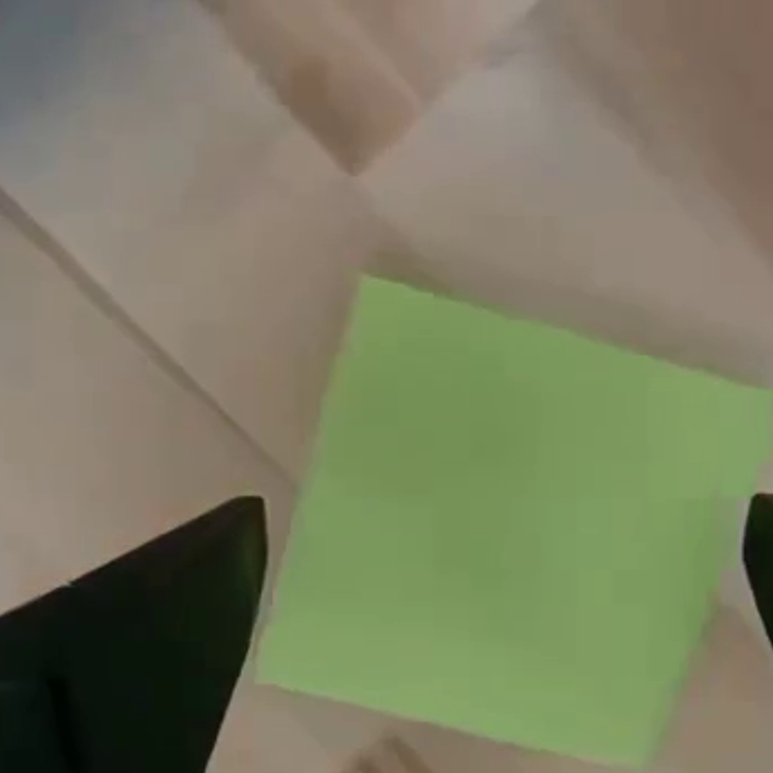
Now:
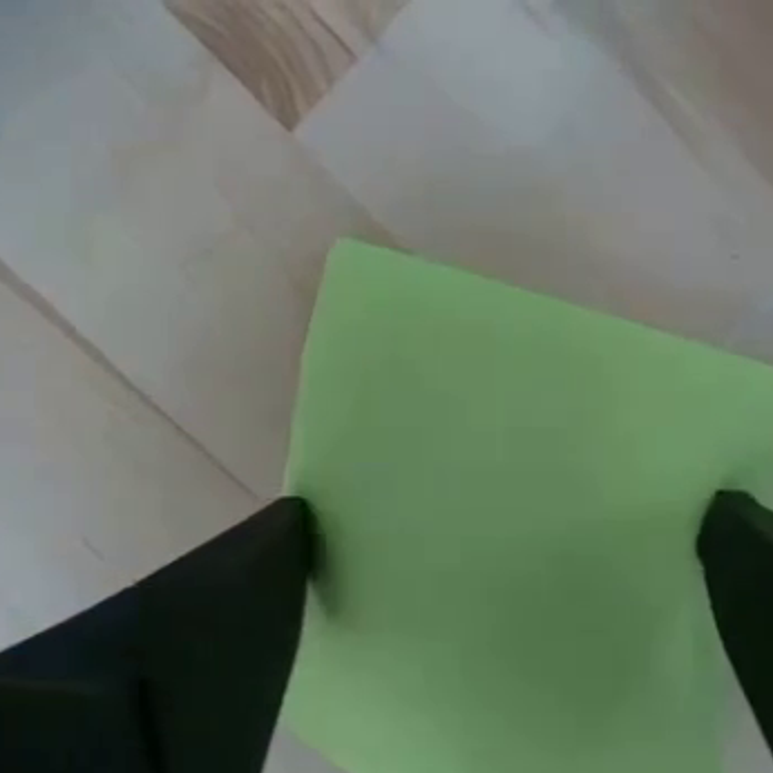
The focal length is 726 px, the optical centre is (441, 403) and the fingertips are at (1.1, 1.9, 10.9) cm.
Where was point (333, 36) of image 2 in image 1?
[397, 98]
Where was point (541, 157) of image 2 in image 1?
[550, 209]
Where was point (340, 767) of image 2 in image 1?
[347, 701]
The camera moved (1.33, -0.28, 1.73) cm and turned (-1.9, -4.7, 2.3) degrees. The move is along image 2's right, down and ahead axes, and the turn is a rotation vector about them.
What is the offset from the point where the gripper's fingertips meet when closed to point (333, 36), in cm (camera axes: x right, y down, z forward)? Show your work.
Same point in image 1: (397, 98)
Lens distortion: small
Without the rotation = (397, 98) rotated by (1.9, 4.7, -2.3) degrees = (444, 71)
Disparity in x = 444 - 333 = 111 px
Pixels from centre = 444 - 441 = 3 px
Depth = (focal length * move right - pixels from centre * move ahead) / disparity = (726 * 1.33 - 3 * 1.73) / 111 = (965.58 - 5.19) / 111 = 960.39 / 111 = 8.7 cm
Right of the camera = (x - centre x) * depth / focal length = (333 - 441) * 8.7 / 726 = -1.3 cm
Down from the camera = (y - centre y) * depth / focal length = (36 - 403) * 8.7 / 726 = -4.4 cm
From the fingertips = (right, down, depth) - fingertips = (-1.3, -4.4, 8.7) - (1.1, 1.9, 10.9) = (-2.4, -6.3, -2.2) cm
Between the fingers? no
